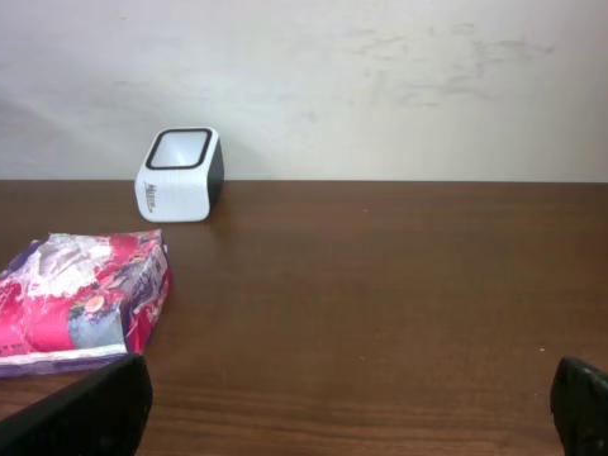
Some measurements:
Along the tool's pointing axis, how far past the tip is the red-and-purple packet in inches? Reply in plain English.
About 6.4 in along the axis.
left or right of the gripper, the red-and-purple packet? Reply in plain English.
My answer: left.
